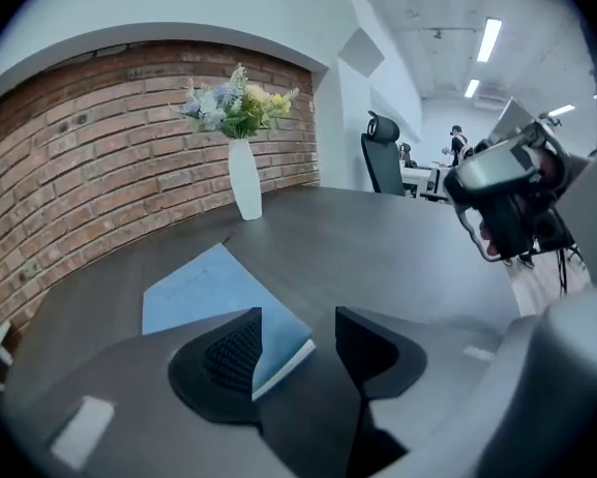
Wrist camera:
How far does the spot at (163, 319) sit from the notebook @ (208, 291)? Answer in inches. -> 2.5
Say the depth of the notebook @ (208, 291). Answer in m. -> 0.164
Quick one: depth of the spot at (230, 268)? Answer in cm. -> 19.2
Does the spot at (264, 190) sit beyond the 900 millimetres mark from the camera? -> no
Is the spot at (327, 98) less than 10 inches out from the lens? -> no
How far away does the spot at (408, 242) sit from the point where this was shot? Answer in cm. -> 24.6
